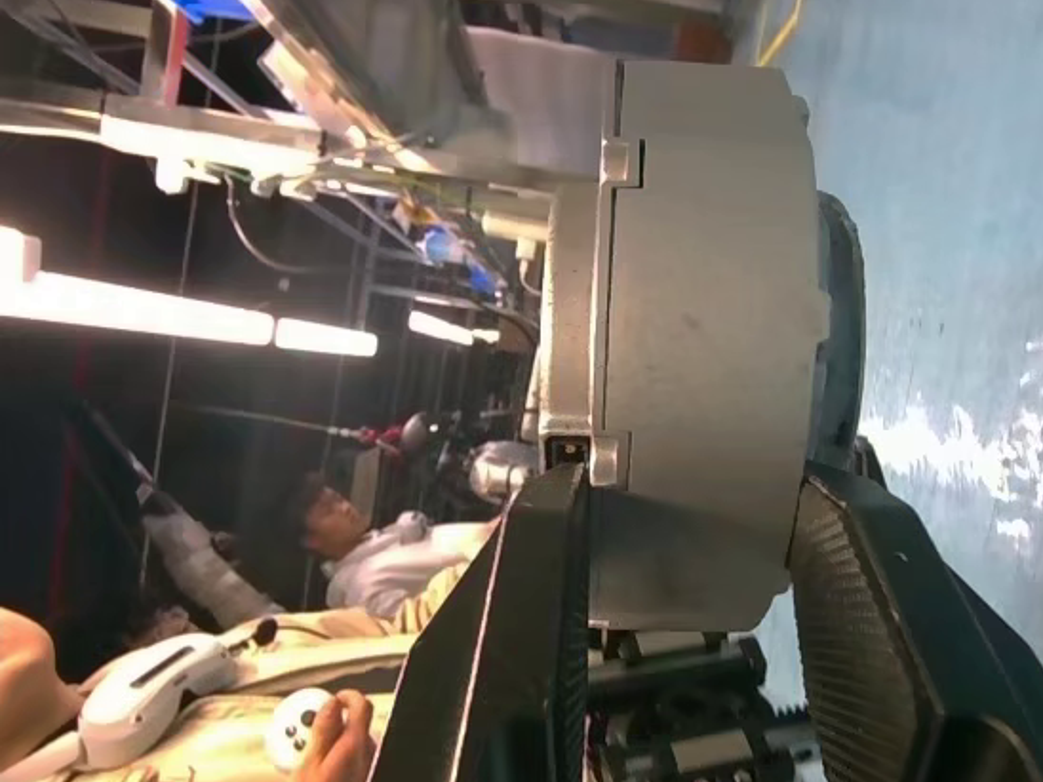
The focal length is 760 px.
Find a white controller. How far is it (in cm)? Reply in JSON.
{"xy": [290, 731], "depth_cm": 68.0}
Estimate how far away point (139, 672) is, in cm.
80.3
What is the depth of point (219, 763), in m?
0.732
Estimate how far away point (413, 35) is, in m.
0.841
